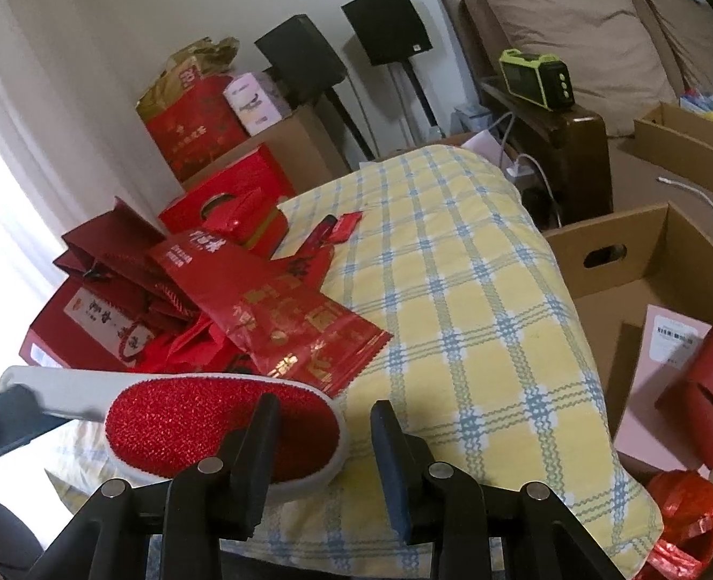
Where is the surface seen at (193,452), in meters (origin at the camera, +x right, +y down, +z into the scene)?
(-0.060, 0.060, 0.101)

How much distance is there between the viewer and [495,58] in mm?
736

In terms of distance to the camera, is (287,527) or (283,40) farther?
(283,40)

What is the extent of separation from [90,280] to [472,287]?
0.955 ft

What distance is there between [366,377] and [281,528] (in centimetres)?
8.7

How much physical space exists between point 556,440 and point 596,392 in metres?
0.030

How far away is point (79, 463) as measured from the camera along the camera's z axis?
8.06 inches

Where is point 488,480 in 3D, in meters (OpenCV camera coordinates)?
(0.051, 0.069, 0.101)

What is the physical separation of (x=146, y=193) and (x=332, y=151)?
1.741ft

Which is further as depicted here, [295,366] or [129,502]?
[295,366]

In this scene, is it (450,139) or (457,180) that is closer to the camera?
(457,180)

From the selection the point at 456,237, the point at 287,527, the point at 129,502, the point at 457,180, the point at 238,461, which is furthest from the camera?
the point at 457,180

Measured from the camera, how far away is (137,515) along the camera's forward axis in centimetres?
5.2

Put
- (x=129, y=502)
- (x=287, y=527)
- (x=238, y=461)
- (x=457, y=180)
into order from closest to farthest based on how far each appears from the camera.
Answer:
(x=129, y=502) < (x=238, y=461) < (x=287, y=527) < (x=457, y=180)

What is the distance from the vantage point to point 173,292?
0.239 m

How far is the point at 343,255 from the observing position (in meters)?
0.270

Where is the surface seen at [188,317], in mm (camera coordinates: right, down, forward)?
(-143, 22, 255)

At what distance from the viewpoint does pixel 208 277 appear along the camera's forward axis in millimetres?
229

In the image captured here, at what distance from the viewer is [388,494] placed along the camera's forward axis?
0.079m

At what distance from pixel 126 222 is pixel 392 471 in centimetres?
34.4

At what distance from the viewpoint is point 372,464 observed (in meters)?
0.127

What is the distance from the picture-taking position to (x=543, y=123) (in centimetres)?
39.3

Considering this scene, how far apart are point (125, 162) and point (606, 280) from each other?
996 mm
